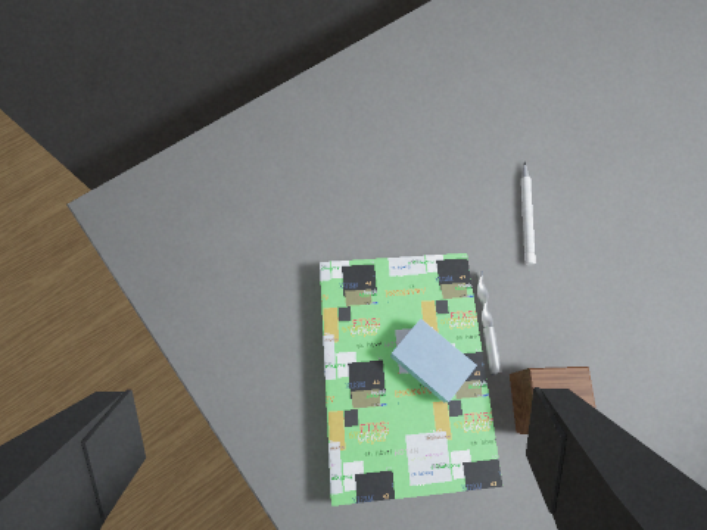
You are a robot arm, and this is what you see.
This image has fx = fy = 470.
**Distance of pixel (360, 156) from the lens in centimetres? Format: JSON**
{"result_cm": 51.1}

**Distance of the block at pixel (433, 361) from the lens in centimetres? Format: JSON**
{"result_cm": 39.8}

**Distance of the pen at pixel (528, 218) from the lens in centimetres? Format: JSON**
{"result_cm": 47.7}

**Distance of the book at pixel (385, 399) from the lens in centimetres? Format: JSON**
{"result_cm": 40.8}

**Distance of pixel (698, 468) from the lens in centimetres? Format: JSON**
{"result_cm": 40.8}

**Distance of pixel (637, 392) from the lens in centimetres? Format: JSON**
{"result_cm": 43.0}

**Is pixel (211, 351) further back in the scene than pixel (106, 357)? Format: JSON**
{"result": false}

